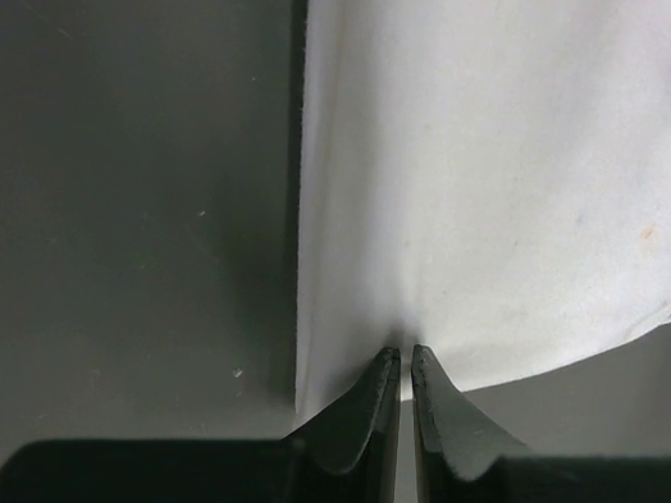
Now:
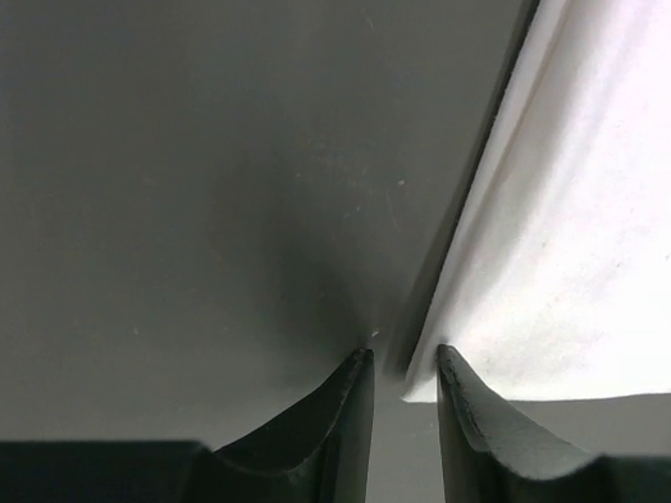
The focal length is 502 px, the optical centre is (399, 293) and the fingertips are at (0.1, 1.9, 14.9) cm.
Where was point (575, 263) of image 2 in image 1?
[460, 251]
